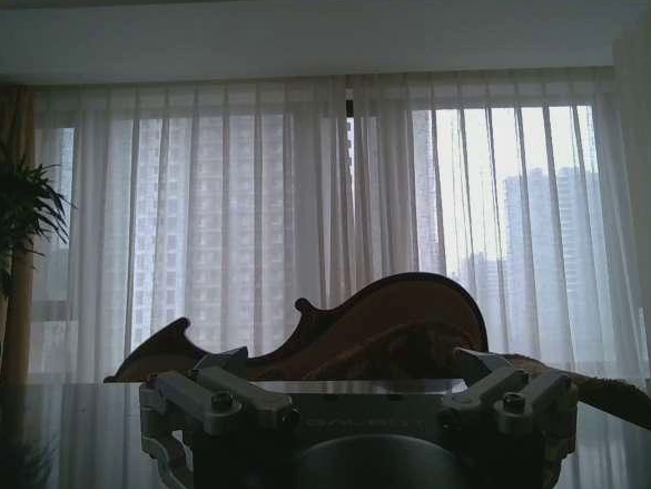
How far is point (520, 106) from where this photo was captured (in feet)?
8.832

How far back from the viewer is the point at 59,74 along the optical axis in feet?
8.199

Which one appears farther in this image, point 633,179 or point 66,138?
point 66,138

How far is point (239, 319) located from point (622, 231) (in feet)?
7.642

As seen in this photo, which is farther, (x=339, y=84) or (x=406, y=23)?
(x=339, y=84)

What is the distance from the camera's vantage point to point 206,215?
2646 mm

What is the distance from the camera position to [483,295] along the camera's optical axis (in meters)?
2.514

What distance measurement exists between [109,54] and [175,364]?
1.635 meters

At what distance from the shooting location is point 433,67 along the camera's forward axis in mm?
2471

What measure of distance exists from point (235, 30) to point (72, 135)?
1.399 m

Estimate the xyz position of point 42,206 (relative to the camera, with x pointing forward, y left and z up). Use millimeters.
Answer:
(2210, 1432, 192)

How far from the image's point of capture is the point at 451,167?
264.9cm

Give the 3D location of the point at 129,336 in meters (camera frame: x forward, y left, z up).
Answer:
(2.535, 1.145, -0.541)

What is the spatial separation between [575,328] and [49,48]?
10.529 ft

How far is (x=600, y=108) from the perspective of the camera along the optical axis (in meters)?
2.672

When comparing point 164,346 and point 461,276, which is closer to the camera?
point 164,346

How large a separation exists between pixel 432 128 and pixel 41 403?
2546 millimetres

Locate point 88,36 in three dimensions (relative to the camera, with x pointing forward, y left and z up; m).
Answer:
(2.114, 1.140, 1.002)

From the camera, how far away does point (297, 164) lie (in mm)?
2678

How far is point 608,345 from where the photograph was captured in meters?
2.450

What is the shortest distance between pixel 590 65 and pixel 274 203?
1.978m
